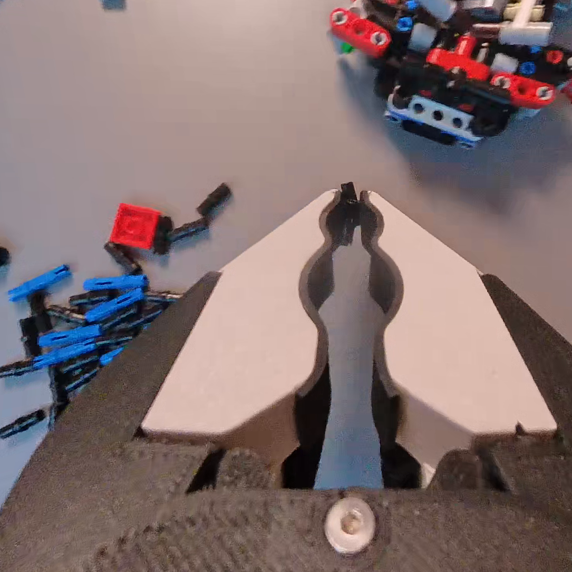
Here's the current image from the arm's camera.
### What distance separates the counter at (203, 85) from the camera?
a: 13.4 inches b: 3.7 inches c: 7.1 inches
c

### Distance between the spot at (417, 323) and the counter at (203, 85) please
a: 5.8 inches b: 2.7 inches
a

### the camera and the spot at (218, 262) more than 4 inches apart?
a: Yes b: No
a

### Between the spot at (146, 30) and the spot at (403, 358), how far is it?
a: 4.7 inches b: 7.1 inches c: 10.8 inches
b

### Range to the spot at (137, 20)?
a: 13.0 inches b: 7.1 inches
b

### Let me know the depth of the spot at (403, 358).
a: 1.7 inches b: 3.0 inches
b

